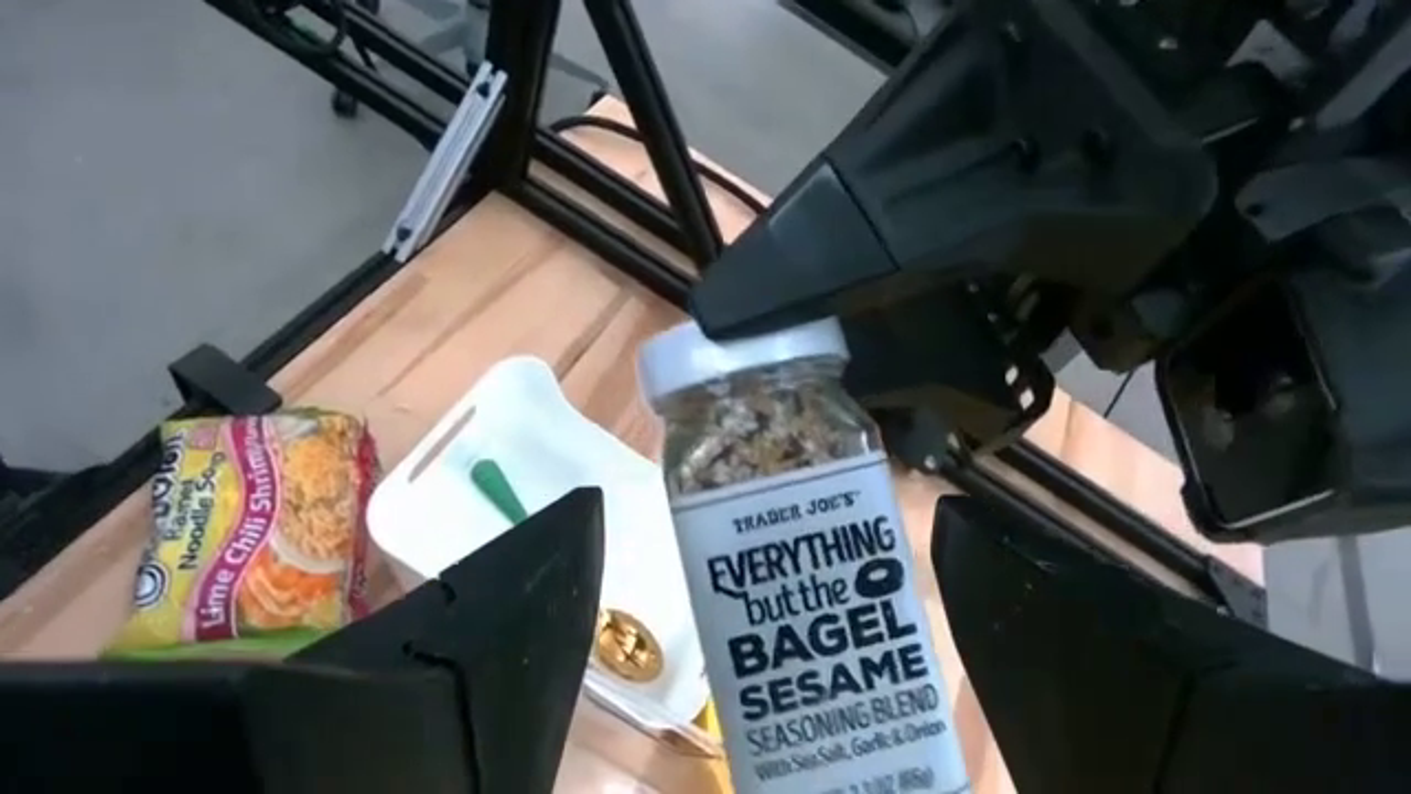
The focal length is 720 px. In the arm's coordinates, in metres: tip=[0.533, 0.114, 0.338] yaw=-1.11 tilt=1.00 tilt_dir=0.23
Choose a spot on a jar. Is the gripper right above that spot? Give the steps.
Jar: pixel (805, 576)
Spot straight below the gripper: (721, 572)
Error right in the image ≈ 0.014 m
Error up in the image ≈ 0.000 m
Image right, in the arm's axes = (cos(yaw), sin(yaw)) = (cos(-1.11), sin(-1.11)) = (0.445, -0.896)
Image up, in the arm's axes = (-sin(yaw), cos(yaw)) = (0.896, 0.445)
Move = error right × image right + error up × image up = 0.014 × (0.445, -0.896) + 0.000 × (0.896, 0.445) = (0.006, -0.013) m
Target = tip + move = (0.533, 0.114) + (0.006, -0.013) = (0.539, 0.101) m
Distance to move = √(0.006² + (-0.013)²) = 0.014 m
Lined up (within 0.02 m)? 0.014 < 0.02, so yes
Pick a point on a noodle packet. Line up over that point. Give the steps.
Noodle packet: pixel (243, 530)
Spot straight below the gripper: (721, 572)
Error right in the image ≈ -0.150 m
Error up in the image ≈ 0.101 m
Image right, in the arm's axes = (cos(yaw), sin(yaw)) = (cos(-1.11), sin(-1.11)) = (0.445, -0.896)
Image up, in the arm's axes = (-sin(yaw), cos(yaw)) = (0.896, 0.445)
Move = error right × image right + error up × image up = -0.150 × (0.445, -0.896) + 0.101 × (0.896, 0.445) = (0.024, 0.179) m
Target = tip + move = (0.533, 0.114) + (0.024, 0.179) = (0.557, 0.293) m
Distance to move = √(0.024² + 0.179²) = 0.181 m
Lined up before moving (within 0.02 m)? 0.181 ≥ 0.02, so no
